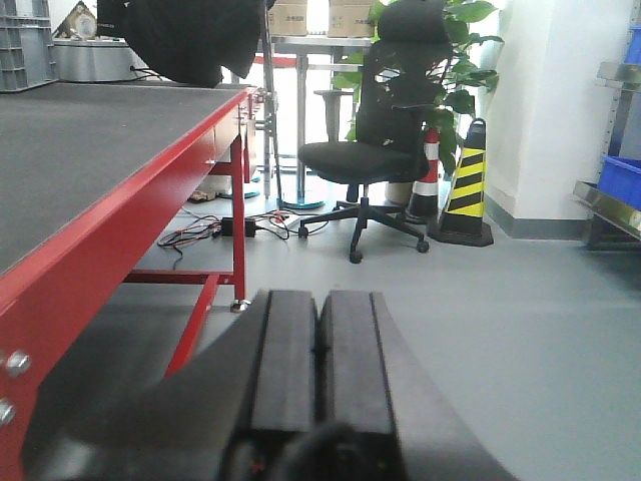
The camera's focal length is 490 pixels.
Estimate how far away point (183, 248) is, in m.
2.317
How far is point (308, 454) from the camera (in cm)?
7.3
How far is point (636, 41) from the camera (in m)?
1.926
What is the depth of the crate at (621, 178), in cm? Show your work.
Real span ≈ 16.6 cm
Edge pixels: (618, 199), (625, 158)
Span in the image = sqrt((625 - 618)^2 + (199 - 158)^2) = 42 px
Depth = focal length * real span / span in the image = 490 * 16.6 / 42 = 193.7 cm
